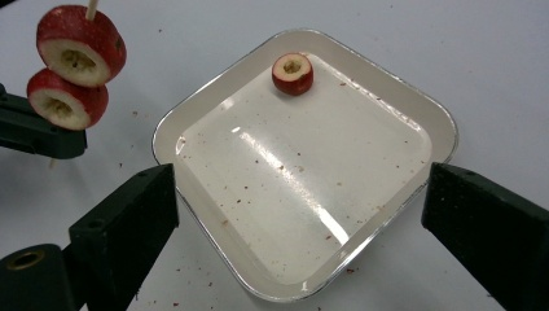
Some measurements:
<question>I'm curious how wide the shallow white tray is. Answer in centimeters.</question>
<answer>15.1 cm.</answer>
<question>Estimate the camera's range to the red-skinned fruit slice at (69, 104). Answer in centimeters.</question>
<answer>12.6 cm.</answer>
